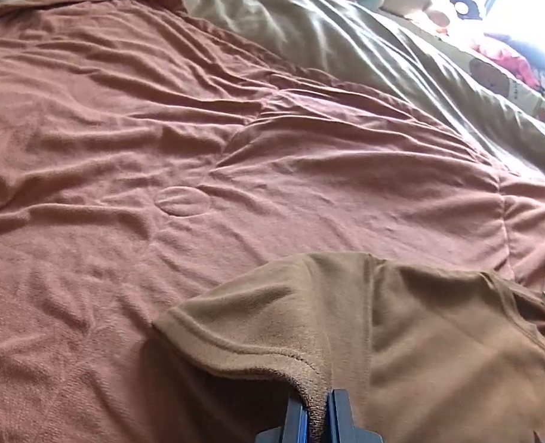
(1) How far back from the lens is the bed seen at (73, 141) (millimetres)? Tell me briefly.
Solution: Approximately 329mm.
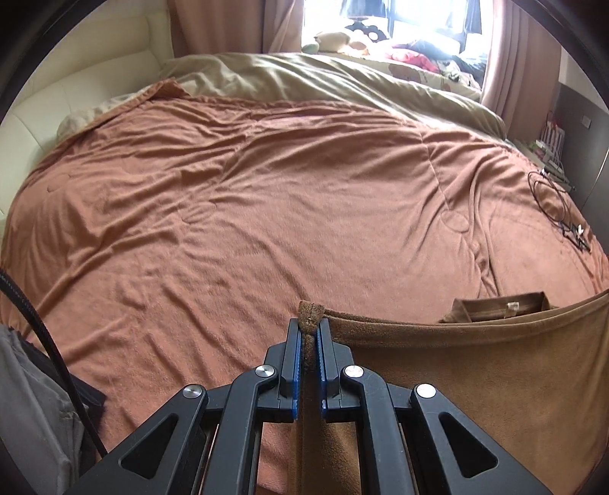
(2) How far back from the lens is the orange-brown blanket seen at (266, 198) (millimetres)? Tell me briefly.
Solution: Approximately 330mm.
